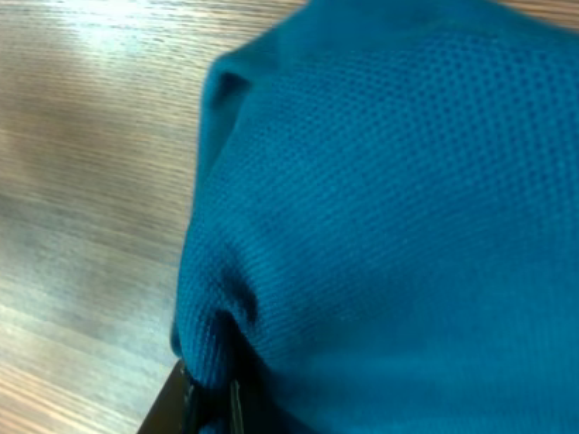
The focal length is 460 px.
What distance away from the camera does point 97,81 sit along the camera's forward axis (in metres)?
0.223

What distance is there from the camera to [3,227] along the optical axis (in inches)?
10.27

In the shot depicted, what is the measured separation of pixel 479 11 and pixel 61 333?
276mm

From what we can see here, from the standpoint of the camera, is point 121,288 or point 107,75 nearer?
point 107,75

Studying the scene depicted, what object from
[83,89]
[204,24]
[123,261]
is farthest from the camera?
[123,261]

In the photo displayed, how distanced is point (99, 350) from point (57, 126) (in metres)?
0.137

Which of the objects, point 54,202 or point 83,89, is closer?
point 83,89

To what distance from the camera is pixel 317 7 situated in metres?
0.182

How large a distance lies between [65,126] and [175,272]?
0.328 feet

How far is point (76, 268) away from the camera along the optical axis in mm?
256

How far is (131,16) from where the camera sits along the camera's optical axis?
8.27 inches

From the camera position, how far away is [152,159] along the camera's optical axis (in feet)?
0.746

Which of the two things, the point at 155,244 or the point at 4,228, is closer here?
the point at 155,244

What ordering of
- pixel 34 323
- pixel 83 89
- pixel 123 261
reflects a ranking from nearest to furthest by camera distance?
pixel 83 89, pixel 123 261, pixel 34 323

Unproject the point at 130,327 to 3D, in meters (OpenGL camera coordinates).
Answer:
(-0.093, -0.065, -0.258)

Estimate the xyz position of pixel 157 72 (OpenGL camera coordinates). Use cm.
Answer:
(-6.5, 7.0, -21.5)

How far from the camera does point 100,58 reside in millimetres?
219

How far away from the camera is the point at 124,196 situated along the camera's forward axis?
0.776 feet

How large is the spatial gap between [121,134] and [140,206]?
0.128 feet

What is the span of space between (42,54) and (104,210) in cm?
9.0

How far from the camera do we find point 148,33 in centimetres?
21.1

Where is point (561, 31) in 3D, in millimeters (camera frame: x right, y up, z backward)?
(97, 67, -180)

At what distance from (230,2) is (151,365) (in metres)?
0.201
